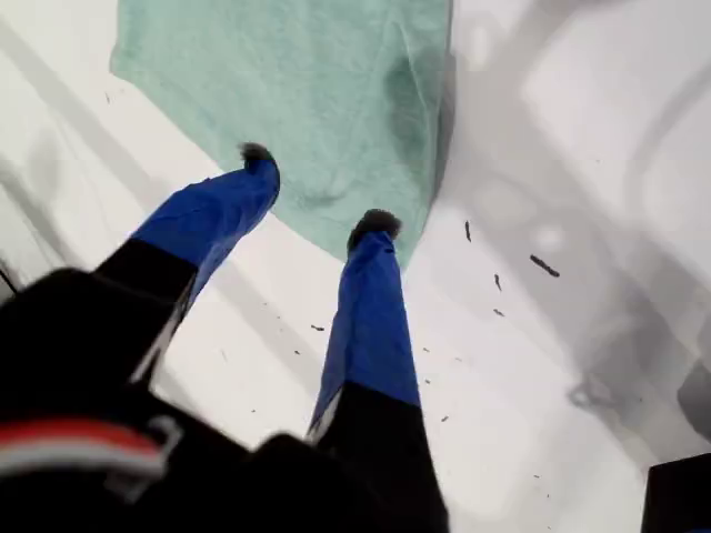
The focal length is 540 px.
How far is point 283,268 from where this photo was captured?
344mm

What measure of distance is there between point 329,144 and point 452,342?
0.405 feet

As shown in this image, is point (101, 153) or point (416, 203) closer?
point (416, 203)

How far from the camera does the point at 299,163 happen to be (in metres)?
0.304

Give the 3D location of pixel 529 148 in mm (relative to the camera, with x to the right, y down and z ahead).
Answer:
(76, -51, 234)

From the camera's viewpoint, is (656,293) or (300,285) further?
(300,285)

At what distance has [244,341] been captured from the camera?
15.28 inches

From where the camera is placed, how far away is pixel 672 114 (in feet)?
0.666

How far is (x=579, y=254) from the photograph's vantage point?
238 mm

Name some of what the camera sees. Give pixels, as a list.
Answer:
- tshirt [312, 78]

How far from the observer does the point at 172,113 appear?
0.358 meters

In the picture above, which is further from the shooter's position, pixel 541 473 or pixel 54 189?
pixel 54 189

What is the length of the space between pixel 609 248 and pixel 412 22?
0.128 meters

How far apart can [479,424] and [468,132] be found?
15.5 centimetres

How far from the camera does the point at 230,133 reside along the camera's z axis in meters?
0.333

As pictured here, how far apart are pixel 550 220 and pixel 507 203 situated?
0.066ft

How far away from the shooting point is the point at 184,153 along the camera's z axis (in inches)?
14.35

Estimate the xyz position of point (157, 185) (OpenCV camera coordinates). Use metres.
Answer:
(-0.140, -0.058, 0.392)
